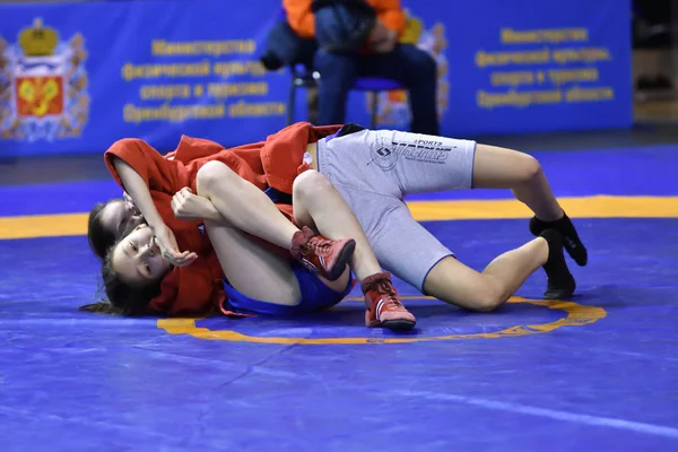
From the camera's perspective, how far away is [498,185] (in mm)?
6645

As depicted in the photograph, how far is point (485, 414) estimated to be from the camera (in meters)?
4.43

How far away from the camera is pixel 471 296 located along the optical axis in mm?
6311

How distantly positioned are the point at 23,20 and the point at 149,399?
1033 centimetres

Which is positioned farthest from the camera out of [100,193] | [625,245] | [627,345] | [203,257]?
[100,193]

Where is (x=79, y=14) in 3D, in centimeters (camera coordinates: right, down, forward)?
(-173, -141, 1506)

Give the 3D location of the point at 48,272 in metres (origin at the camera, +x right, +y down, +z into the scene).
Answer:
(-1.00, 0.16, 7.76)

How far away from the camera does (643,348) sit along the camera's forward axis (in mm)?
5354

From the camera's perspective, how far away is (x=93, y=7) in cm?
1506

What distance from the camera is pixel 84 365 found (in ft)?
17.6

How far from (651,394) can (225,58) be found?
11.0 metres

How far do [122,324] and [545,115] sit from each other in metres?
10.6

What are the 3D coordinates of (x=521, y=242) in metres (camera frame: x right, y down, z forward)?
(0.67, 0.06, 8.36)

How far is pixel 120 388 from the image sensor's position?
16.2 ft

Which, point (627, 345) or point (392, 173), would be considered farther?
point (392, 173)

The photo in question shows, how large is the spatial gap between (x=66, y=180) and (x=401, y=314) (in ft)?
23.7

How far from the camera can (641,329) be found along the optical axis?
575cm

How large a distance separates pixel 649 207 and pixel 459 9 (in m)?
6.42

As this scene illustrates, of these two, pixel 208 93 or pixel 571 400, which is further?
pixel 208 93

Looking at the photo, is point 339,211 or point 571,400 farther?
point 339,211

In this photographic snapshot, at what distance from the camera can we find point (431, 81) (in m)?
13.5

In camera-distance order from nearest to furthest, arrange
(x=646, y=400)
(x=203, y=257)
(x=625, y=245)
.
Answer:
(x=646, y=400) < (x=203, y=257) < (x=625, y=245)

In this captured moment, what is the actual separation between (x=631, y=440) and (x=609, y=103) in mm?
12961
